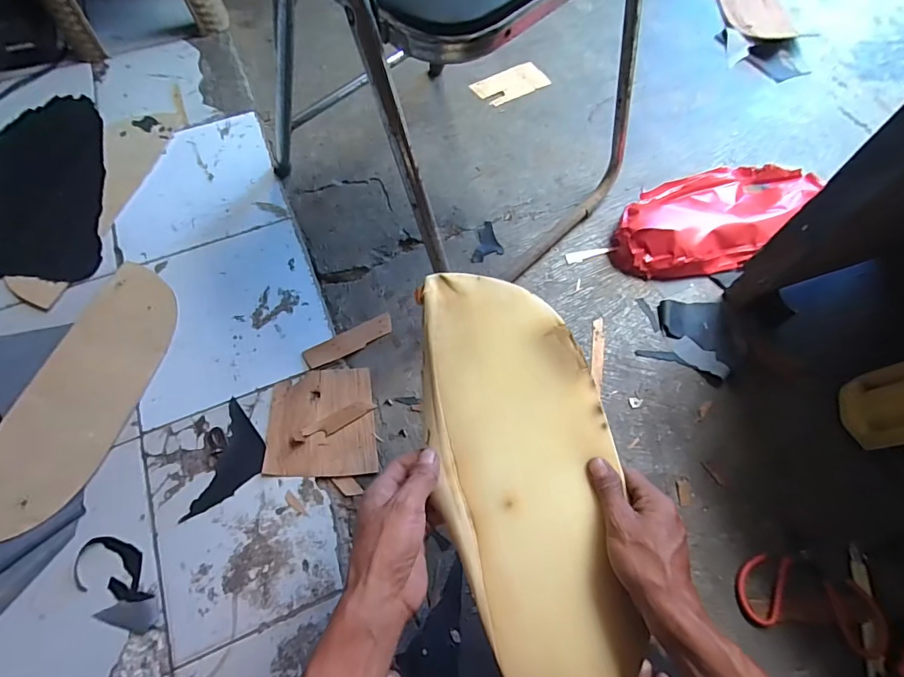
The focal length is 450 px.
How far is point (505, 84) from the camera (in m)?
0.94
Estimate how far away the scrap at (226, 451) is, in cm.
61.4
